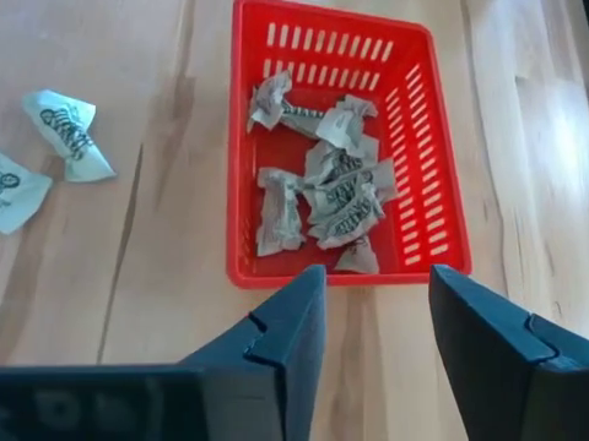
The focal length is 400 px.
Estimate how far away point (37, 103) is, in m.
0.202
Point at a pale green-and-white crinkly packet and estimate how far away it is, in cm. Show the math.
Position in the image: (60, 114)
Edges: (49, 90), (101, 179)
Size in the image = sqrt((101 - 49)**2 + (179 - 90)**2) = 103 px
Real size ~ 5.4 cm
Distance from the camera = focal length * real size / size in the image = 400 * 5.4 / 103 = 21.0 cm
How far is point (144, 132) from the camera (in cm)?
22.5
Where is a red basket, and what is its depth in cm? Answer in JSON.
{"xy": [357, 54], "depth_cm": 24.2}
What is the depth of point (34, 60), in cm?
22.1
